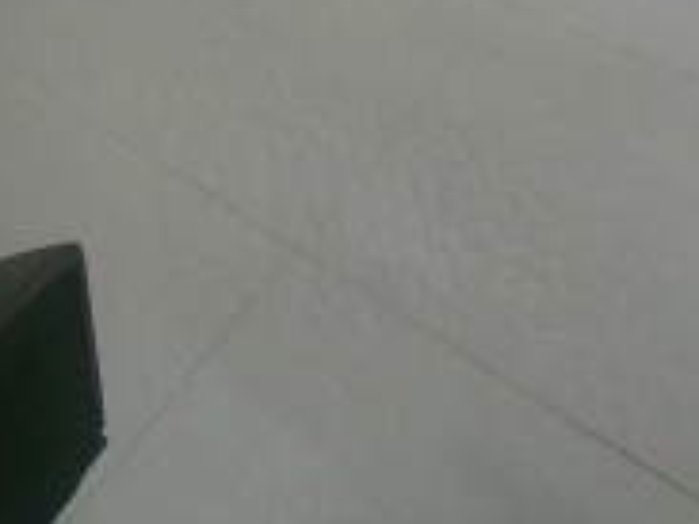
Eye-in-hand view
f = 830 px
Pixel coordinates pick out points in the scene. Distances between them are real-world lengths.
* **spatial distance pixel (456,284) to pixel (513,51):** 7.1 cm.
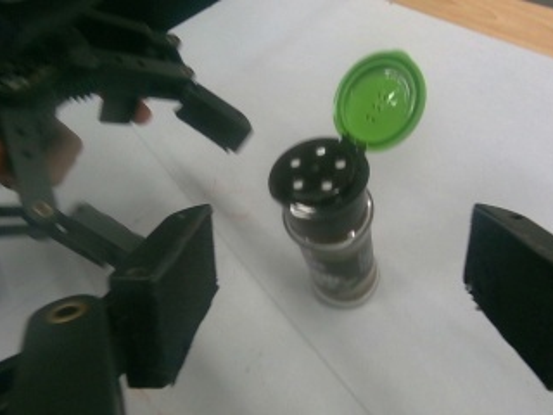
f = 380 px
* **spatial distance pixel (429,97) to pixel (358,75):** 17.7 cm.
